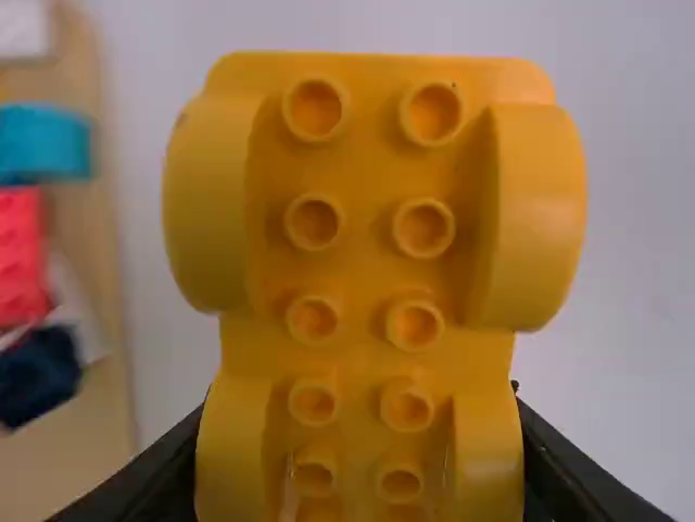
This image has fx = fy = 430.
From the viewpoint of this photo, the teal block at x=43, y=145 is twenty centimetres away.
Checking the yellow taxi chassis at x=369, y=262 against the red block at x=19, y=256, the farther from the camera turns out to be the red block.
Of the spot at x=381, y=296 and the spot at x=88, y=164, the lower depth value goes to the spot at x=381, y=296.
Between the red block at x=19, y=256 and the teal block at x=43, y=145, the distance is five centimetres.
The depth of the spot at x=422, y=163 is seven centimetres.
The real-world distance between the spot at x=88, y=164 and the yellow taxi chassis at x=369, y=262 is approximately twenty-one centimetres.
